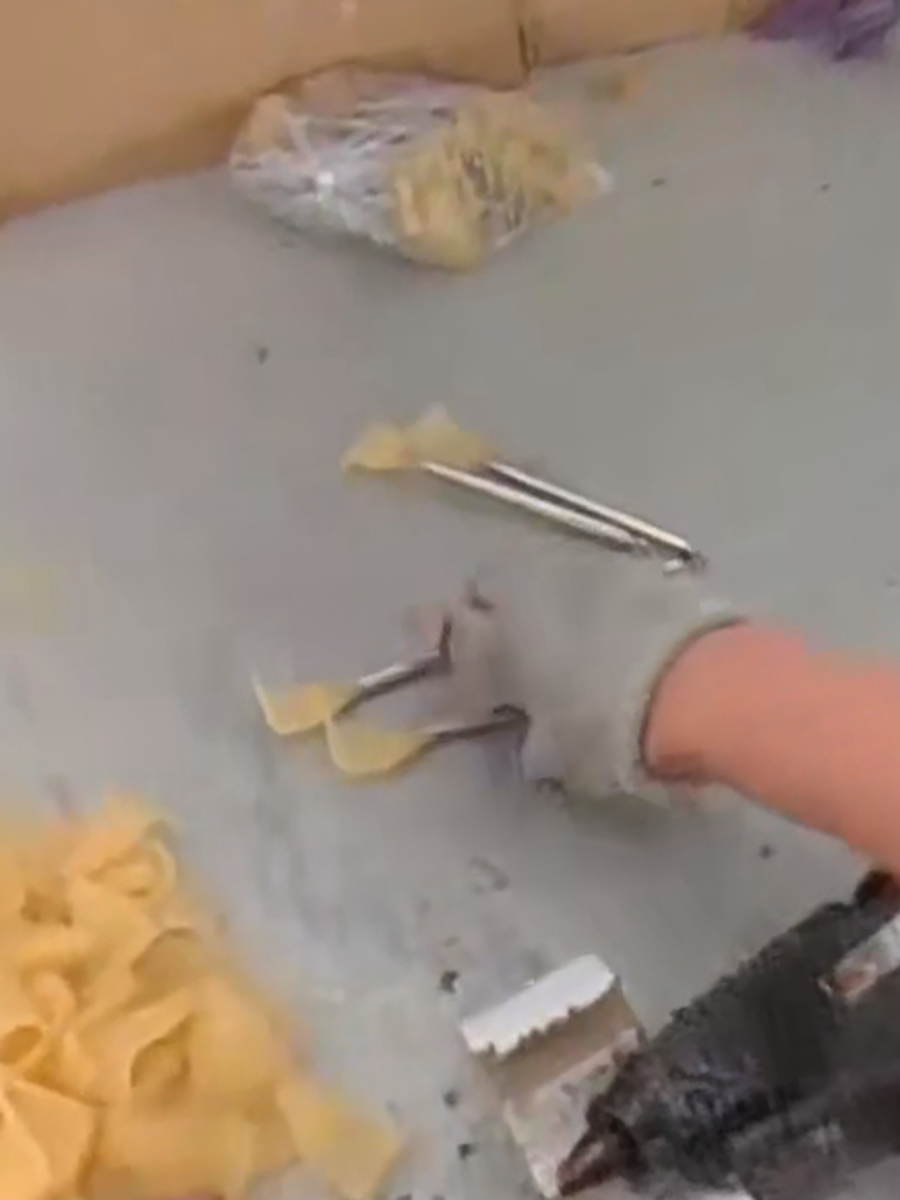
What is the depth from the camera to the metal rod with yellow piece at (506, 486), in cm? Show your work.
Opposite edges: (345, 451), (702, 562)
Actual size parallel to the image plane ≈ 17.8 cm
Size in the image = √((702 - 345)² + (562 - 451)²) = 374 px
Focal length ≈ 1230 px
Distance = focal length · actual size / size in the image = 1230 · 17.8 / 374 = 58.5 cm
